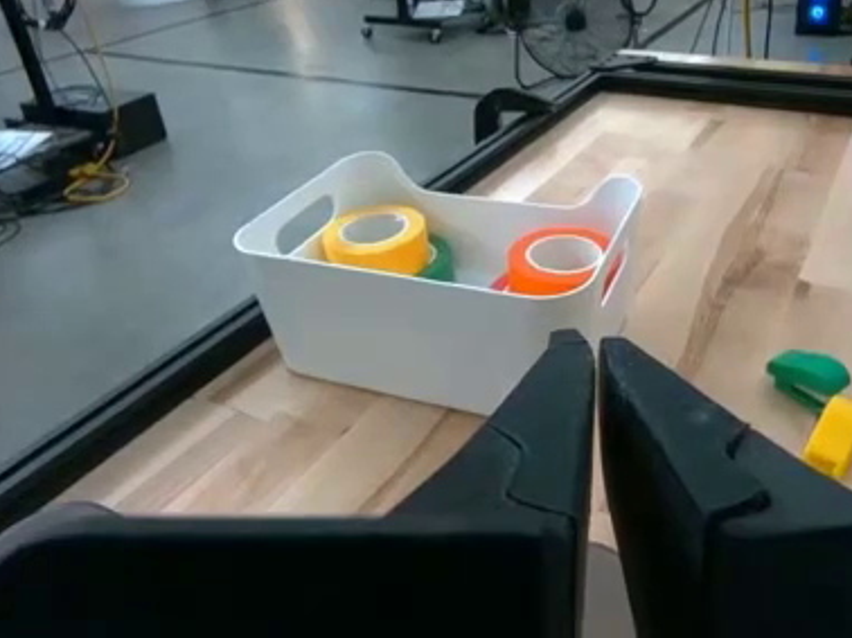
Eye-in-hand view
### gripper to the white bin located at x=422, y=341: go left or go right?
Going by the photo, left.

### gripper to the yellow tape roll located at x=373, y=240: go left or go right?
Going by the photo, left.

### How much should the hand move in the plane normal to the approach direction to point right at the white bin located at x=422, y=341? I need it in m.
The alignment correction needed for the white bin located at x=422, y=341 in the tool frame is 0.061 m to the left and 0.111 m down.

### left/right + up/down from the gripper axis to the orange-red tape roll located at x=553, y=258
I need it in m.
It's 0.003 m to the right and 0.094 m down.

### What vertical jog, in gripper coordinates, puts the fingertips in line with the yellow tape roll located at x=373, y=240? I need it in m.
The gripper's vertical error to the yellow tape roll located at x=373, y=240, expressed in its own frame, is 0.098 m down.

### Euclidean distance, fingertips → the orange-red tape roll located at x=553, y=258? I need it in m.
Roughly 0.298 m.

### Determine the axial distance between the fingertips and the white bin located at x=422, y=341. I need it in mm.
Still 216 mm.

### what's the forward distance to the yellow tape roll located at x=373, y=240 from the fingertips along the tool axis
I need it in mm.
About 322 mm along the axis.

